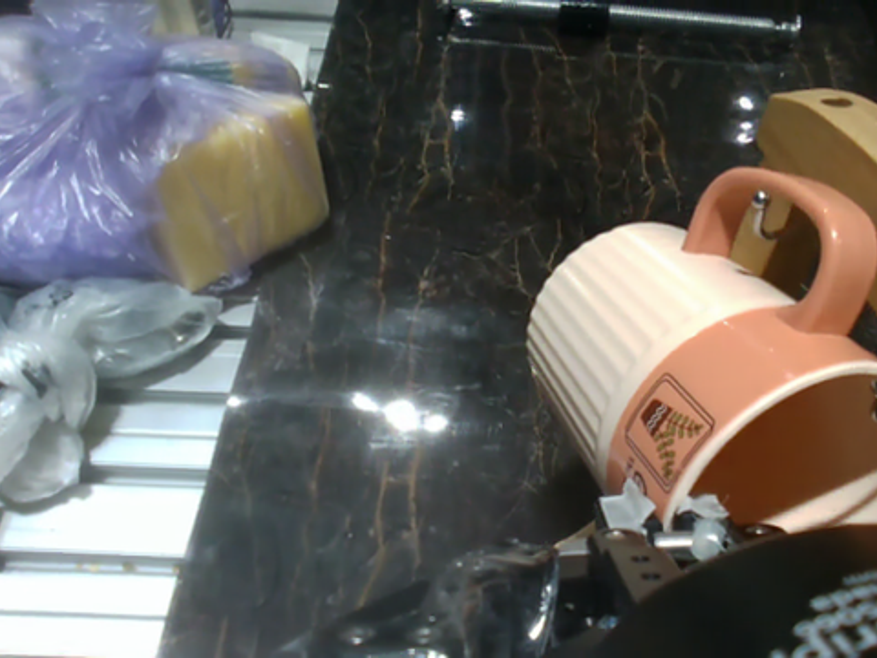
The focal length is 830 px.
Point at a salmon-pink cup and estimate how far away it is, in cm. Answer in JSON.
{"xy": [707, 375], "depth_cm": 18.6}
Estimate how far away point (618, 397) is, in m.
0.202
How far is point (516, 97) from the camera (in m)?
0.589
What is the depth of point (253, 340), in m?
0.440
